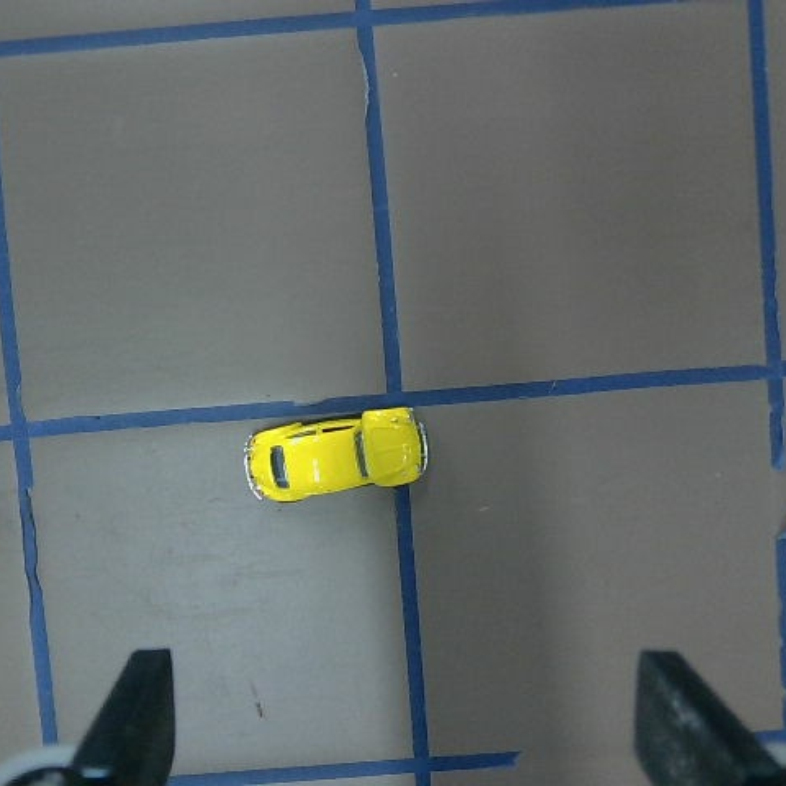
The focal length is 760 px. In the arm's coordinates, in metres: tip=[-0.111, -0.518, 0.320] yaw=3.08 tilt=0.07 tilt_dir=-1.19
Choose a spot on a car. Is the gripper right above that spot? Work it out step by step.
Car: pixel (336, 456)
Going straight down, the gripper lands at: (375, 469)
Error right in the picture ≈ -0.023 m
Error up in the picture ≈ 0.009 m
Picture right, in the arm's axes = (cos(yaw), sin(yaw)) = (cos(3.08), sin(3.08)) = (-0.998, 0.062)
Picture up, in the arm's axes = (-sin(yaw), cos(yaw)) = (-0.062, -0.998)
Move = error right × picture right + error up × picture up = -0.023 × (-0.998, 0.062) + 0.009 × (-0.062, -0.998) = (0.022, -0.010) m
Target = tip + move = (-0.111, -0.518) + (0.022, -0.010) = (-0.089, -0.528) m
Distance to move = √(0.022² + (-0.010)²) = 0.024 m
Lined up (within 0.02 m)? 0.024 ≥ 0.02, so no
